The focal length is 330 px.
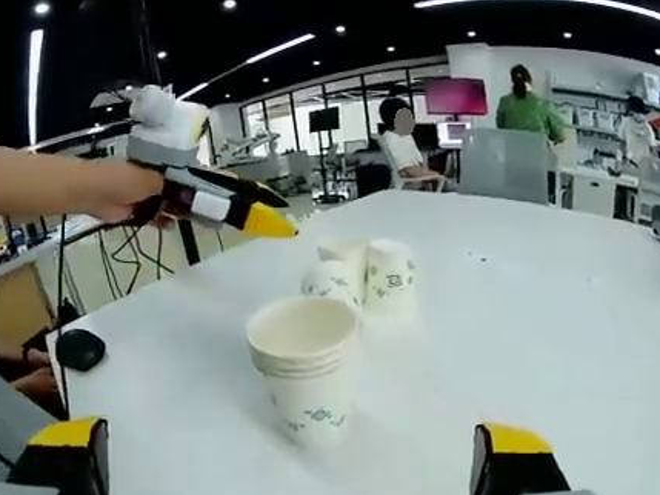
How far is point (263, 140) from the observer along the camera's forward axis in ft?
16.589

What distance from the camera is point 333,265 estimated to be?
1.240ft

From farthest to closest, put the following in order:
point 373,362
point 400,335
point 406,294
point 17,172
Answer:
point 406,294 > point 400,335 > point 373,362 > point 17,172

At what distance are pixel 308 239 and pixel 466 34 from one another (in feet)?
16.167

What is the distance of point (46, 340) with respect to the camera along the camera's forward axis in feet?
1.231

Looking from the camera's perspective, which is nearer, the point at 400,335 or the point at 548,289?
the point at 400,335

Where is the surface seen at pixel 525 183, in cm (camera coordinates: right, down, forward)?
(91.1, -30.6, 129.1)

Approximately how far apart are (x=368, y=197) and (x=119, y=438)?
1045 mm

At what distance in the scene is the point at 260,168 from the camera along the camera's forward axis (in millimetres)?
5063

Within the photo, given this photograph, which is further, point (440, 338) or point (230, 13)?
point (230, 13)

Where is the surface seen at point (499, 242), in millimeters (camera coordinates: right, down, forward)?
(353, -16, 611)

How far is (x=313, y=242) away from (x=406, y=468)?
1.824 ft

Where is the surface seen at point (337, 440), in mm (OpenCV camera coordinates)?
(10, 148, 219)

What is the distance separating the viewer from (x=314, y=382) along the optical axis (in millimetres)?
183

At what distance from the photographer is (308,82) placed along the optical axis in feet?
16.951

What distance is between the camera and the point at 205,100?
17.789 feet

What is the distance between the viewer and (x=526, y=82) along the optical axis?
69.31 inches

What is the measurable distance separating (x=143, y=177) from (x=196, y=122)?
0.071m

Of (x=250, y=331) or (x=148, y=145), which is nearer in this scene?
(x=250, y=331)

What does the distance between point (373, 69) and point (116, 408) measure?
5.903 m

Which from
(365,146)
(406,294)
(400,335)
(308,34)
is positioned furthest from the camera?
(365,146)

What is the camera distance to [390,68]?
4975 millimetres

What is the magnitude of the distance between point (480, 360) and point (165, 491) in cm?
30.7
